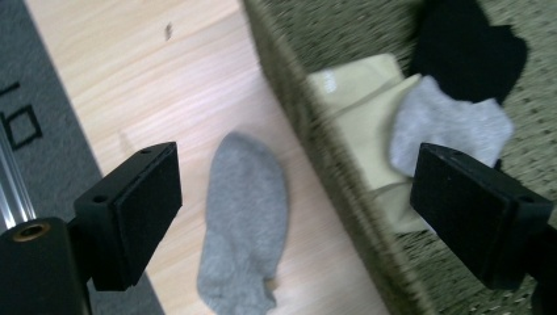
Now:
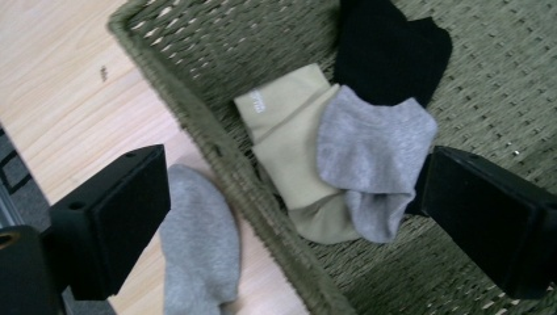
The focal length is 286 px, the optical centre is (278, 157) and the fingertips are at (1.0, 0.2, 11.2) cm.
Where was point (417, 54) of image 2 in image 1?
[496, 58]
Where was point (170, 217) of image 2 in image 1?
[220, 185]
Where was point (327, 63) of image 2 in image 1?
[400, 55]
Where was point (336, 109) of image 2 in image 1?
[415, 99]
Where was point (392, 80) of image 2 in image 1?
[469, 80]
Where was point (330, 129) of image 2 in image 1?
[406, 117]
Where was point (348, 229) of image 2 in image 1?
[404, 220]
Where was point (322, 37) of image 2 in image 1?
[397, 29]
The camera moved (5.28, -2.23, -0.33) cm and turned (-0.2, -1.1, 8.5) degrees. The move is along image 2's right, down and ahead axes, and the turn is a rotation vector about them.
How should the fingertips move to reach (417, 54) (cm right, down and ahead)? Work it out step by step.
In image 1: (496, 58)
Lens distortion: small
With the camera's turn undone = (496, 58) rotated by (0.2, 1.1, -8.5) degrees = (488, 23)
Shift in x = 488 - 417 = 71 px
Pixels from centre = 488 - 278 = 210 px
Depth = (focal length * move right - pixels from centre * move ahead) / shift = (286 * 5.28 - 210 * (-0.33)) / 71 = (1510.08 - (-69.3)) / 71 = 1579.38 / 71 = 22.2 cm
Right of the camera = (x - centre x) * depth / focal length = (417 - 278) * 22.2 / 286 = 10.8 cm
Down from the camera = (y - centre y) * depth / focal length = (54 - 157) * 22.2 / 286 = -8.0 cm
From the fingertips = (right, down, depth) - fingertips = (10.8, -8.0, 22.2) - (1.0, 0.2, 11.2) = (9.8, -8.2, 11.0) cm
Between the fingers? no
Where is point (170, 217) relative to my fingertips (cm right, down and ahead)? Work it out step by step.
In image 1: (220, 185)
Lens distortion: small
With the camera's turn undone = (220, 185) rotated by (0.2, 1.1, -8.5) degrees = (230, 192)
Shift in x = 230 - 170 = 60 px
Pixels from centre = 230 - 278 = -48 px
Depth = (focal length * move right - pixels from centre * move ahead) / shift = (286 * 5.28 - (-48) * (-0.33)) / 60 = (1510.08 - 15.84) / 60 = 1494.24 / 60 = 24.9 cm
Right of the camera = (x - centre x) * depth / focal length = (170 - 278) * 24.9 / 286 = -9.4 cm
Down from the camera = (y - centre y) * depth / focal length = (217 - 157) * 24.9 / 286 = 5.2 cm
From the fingertips = (right, down, depth) - fingertips = (-9.4, 5.2, 24.9) - (1.0, 0.2, 11.2) = (-10.4, 5.0, 13.7) cm
Between the fingers? no
